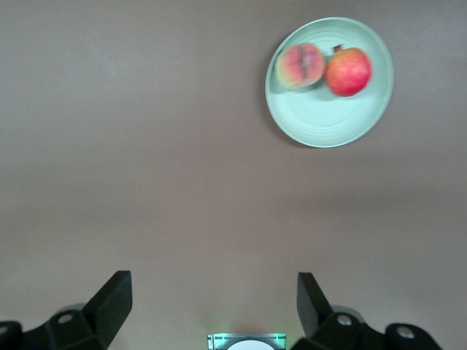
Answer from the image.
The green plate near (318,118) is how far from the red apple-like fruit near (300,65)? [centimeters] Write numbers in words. twelve centimetres
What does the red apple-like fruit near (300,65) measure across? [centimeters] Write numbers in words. eight centimetres
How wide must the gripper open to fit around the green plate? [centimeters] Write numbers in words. twenty-three centimetres
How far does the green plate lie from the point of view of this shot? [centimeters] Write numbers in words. fifty-four centimetres
